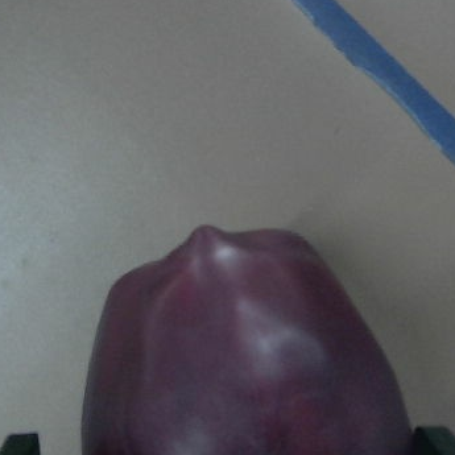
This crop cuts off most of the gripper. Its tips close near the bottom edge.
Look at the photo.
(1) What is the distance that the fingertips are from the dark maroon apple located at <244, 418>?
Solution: My estimate: 3.7 cm.
